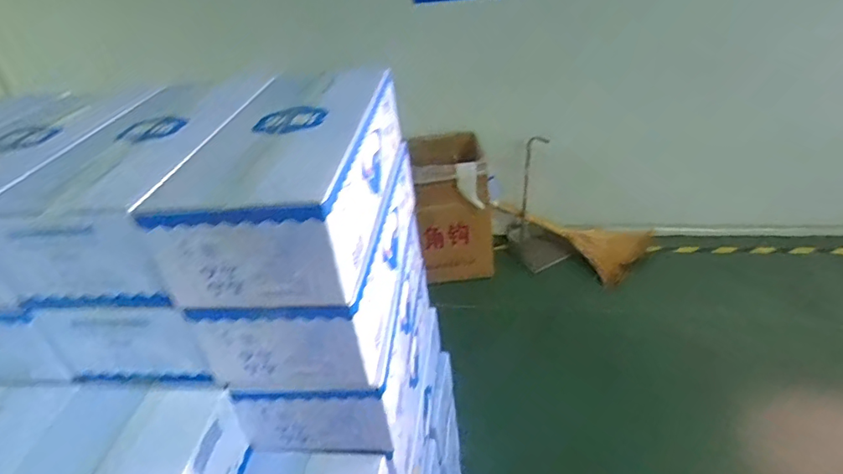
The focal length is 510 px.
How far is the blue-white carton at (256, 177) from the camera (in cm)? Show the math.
Edges: (132, 211), (379, 211)
Real span ≈ 30.5 cm
Span in pixels = 379 − 132 = 247 px
Depth = focal length × real span ÷ span in pixels = 510 × 30.5 ÷ 247 = 63.0 cm
